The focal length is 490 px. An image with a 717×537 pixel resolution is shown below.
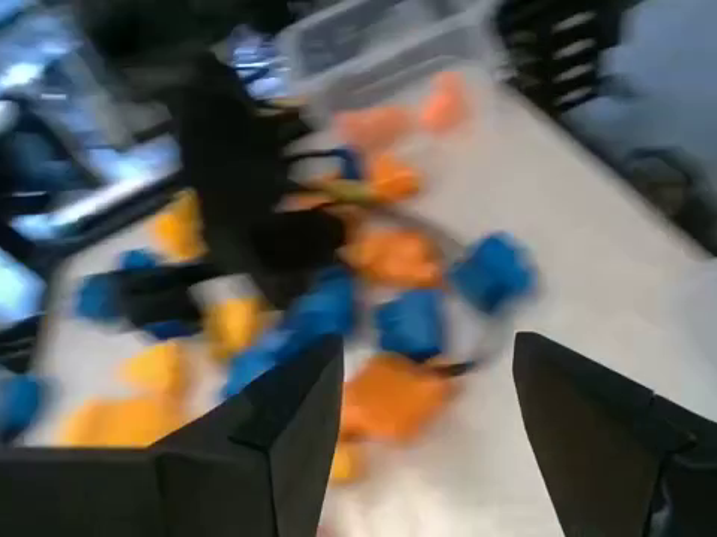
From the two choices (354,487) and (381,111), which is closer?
(354,487)

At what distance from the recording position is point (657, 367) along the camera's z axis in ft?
1.169

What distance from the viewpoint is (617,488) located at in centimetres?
6.6

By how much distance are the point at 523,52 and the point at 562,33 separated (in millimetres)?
66

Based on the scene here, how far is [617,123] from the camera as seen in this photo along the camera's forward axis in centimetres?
167.1

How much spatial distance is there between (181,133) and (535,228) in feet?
1.215

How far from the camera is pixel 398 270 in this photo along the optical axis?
0.473 meters

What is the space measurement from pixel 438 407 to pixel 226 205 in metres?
0.248

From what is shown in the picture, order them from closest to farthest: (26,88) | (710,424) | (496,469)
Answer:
(710,424) → (496,469) → (26,88)

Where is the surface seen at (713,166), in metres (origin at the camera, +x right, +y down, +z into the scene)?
(1.069, -0.309, 1.411)

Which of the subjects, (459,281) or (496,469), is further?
(459,281)

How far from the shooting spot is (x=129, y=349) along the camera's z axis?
597mm

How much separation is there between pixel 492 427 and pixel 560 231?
0.209 meters

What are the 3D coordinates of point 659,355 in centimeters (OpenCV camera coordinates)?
(23.1, 6.7, 36.1)

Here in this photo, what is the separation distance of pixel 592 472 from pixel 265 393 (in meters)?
0.052

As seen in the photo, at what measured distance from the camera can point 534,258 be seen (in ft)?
1.516

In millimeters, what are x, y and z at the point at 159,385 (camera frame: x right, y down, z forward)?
(-204, 120, 500)

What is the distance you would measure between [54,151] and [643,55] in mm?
2655

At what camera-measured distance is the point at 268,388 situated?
77 mm

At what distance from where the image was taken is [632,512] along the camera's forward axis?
0.205 ft

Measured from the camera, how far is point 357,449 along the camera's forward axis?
40.6 centimetres

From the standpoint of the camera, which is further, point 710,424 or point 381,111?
point 381,111

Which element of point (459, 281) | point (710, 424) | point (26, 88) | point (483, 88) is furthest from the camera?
point (26, 88)
